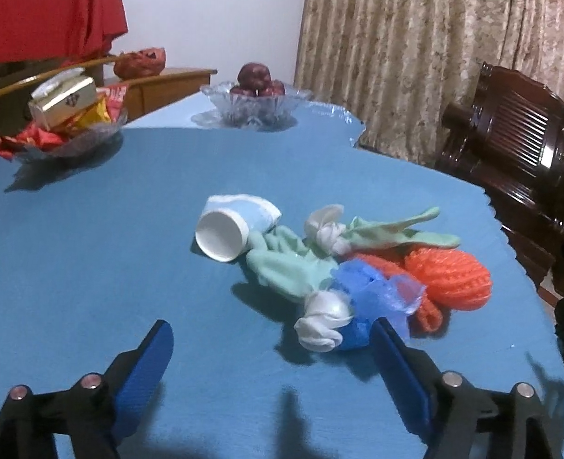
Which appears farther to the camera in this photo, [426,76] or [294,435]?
[426,76]

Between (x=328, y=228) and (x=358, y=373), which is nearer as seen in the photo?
(x=358, y=373)

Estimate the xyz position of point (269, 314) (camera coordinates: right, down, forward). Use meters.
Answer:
(-0.010, 0.069, 0.225)

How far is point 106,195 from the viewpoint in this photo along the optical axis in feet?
1.151

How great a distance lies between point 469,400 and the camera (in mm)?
55

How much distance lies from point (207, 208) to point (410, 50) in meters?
2.174

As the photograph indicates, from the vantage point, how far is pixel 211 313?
219 mm

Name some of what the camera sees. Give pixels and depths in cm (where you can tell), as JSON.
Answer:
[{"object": "blue table", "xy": [38, 281], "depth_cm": 21.1}, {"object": "blue plastic bag", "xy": [369, 299], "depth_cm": 17.3}, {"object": "tipped paper cup", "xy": [229, 229], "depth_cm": 25.7}, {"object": "red cloth", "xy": [1, 15]}, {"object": "orange foam net", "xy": [453, 281]}]

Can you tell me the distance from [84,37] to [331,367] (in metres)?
1.301

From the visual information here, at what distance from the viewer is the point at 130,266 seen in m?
0.250

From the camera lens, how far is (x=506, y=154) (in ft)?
4.245

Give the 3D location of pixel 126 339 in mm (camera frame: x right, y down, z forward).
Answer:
(-120, 84, 186)

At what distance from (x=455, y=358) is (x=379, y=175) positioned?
13.14 inches

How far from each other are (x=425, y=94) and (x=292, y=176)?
1924 millimetres

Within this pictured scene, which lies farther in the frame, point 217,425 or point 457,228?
point 457,228

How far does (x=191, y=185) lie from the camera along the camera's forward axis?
0.384 metres

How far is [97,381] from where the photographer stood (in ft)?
0.200

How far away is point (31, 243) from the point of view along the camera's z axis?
25.2 cm
